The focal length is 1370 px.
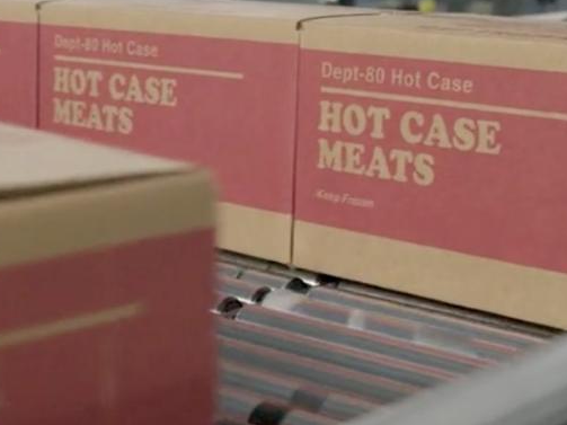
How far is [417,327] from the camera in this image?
1.35 m

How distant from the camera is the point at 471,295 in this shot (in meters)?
1.37

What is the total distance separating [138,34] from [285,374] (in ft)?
1.59

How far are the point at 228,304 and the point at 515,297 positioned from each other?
0.30m

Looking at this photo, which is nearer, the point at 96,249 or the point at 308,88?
the point at 96,249

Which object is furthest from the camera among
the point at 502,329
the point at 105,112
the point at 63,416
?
the point at 105,112

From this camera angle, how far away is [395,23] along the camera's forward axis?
4.75 feet

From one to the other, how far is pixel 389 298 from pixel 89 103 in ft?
1.44

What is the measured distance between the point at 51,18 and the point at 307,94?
0.36 m

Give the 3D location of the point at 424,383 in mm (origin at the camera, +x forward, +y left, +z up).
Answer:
(1237, -127, -154)

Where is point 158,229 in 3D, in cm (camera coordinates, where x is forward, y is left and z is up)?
(80, 7, -1)

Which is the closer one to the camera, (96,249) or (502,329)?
(96,249)

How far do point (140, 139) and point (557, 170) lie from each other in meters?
0.52

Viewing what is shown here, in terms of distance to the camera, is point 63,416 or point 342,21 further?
point 342,21

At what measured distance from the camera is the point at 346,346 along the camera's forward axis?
4.36 feet

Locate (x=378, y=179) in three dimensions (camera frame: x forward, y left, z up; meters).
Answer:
(1.42, -0.10, 0.03)

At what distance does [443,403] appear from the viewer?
0.84 metres

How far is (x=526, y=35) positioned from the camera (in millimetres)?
1341

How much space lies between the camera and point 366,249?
56.7 inches

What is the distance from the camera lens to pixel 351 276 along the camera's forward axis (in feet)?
4.80

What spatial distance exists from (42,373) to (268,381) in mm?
514

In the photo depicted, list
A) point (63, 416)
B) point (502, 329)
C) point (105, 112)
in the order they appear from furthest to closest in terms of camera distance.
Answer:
point (105, 112)
point (502, 329)
point (63, 416)

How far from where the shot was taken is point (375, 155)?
1414 mm
